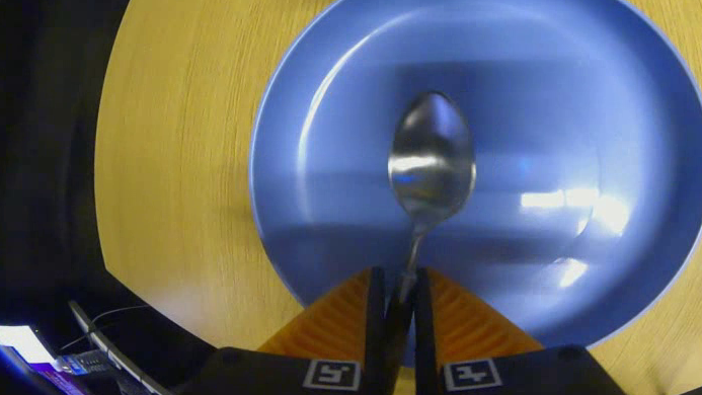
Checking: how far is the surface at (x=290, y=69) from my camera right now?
149 mm
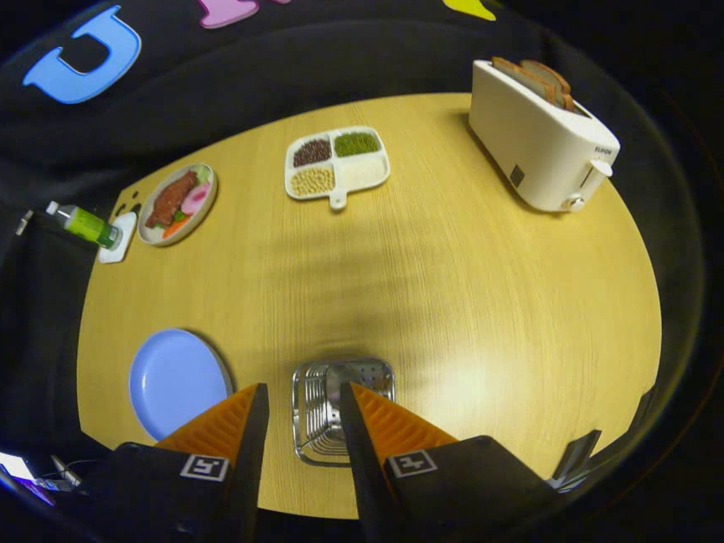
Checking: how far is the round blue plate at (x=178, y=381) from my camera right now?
290 mm
